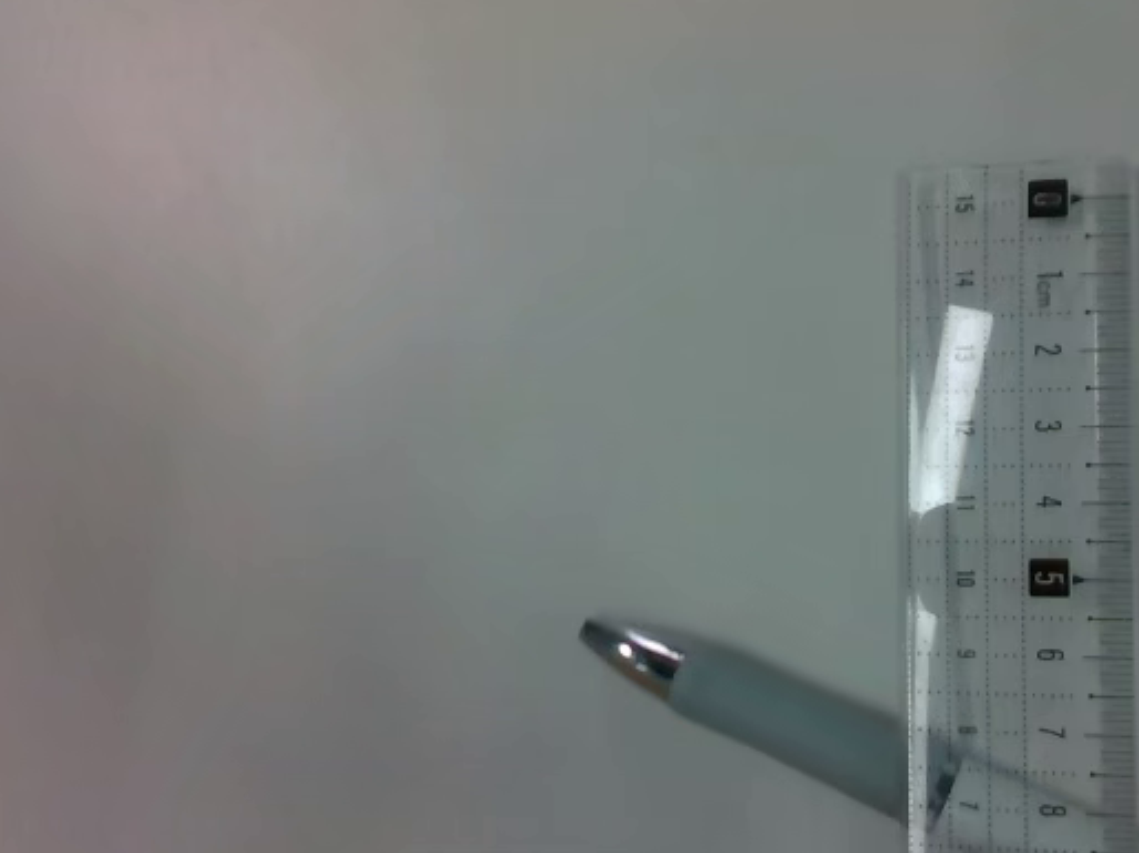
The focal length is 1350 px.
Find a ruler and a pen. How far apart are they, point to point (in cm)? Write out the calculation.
Ruler: pixel (1027, 588), depth ≈ 18.7 cm
Pen: pixel (794, 721), depth ≈ 19.2 cm
Offset across the image ≈ 3.7 cm
Depth offset = 19.2 − 18.7 = 0.5 cm
Distance = √(offset across the image² + depth offset²) = √(3.7² + 0.5²) = 3.7 cm
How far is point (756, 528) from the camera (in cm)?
19.8
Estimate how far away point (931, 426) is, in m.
0.190
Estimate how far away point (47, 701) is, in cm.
23.0
